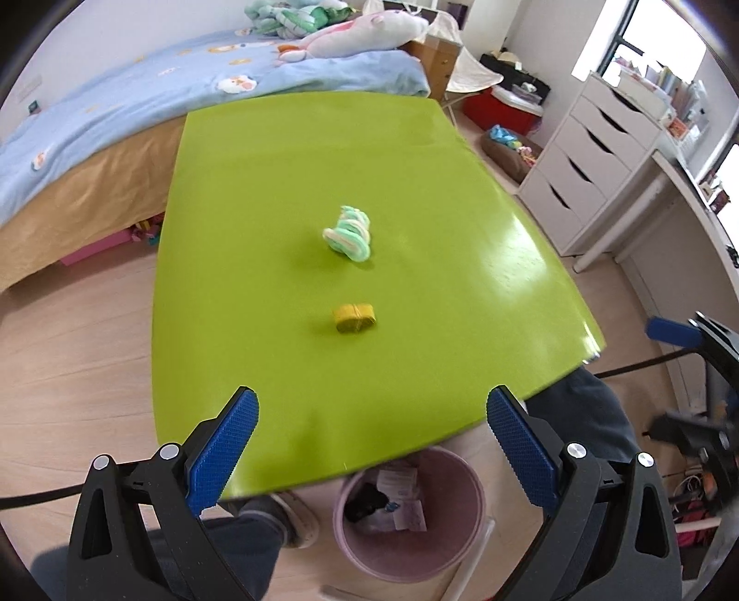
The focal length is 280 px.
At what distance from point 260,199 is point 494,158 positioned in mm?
1303

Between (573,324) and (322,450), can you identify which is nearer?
(322,450)

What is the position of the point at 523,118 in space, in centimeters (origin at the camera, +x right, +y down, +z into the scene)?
(86.1, -112.0, 117.9)

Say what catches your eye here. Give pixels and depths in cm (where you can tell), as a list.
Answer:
- small yellow wrapper (354, 319): 19.8 cm
- crumpled green-and-white wrapper (348, 233): 21.6 cm
- pink waste bin (410, 511): 43.5 cm
- green table (277, 193): 26.5 cm
- blue quilt (138, 102)

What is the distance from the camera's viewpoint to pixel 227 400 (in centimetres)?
17.0

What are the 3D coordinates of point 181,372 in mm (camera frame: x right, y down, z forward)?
(-141, 44, 172)

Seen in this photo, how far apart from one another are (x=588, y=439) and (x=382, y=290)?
1.047ft

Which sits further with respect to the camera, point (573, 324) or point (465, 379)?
point (573, 324)

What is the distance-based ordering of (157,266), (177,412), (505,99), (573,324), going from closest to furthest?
(177,412)
(157,266)
(573,324)
(505,99)

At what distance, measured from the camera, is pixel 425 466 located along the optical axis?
44.2cm

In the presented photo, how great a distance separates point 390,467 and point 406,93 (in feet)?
2.48

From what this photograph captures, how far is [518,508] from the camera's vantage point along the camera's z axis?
0.49m

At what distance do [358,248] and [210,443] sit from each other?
0.591ft

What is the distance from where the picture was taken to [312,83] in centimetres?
40.5

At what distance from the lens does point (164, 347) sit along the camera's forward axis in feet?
0.60

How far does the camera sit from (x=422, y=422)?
0.19 m

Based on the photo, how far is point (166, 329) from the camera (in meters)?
0.19

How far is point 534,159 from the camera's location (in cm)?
109.5
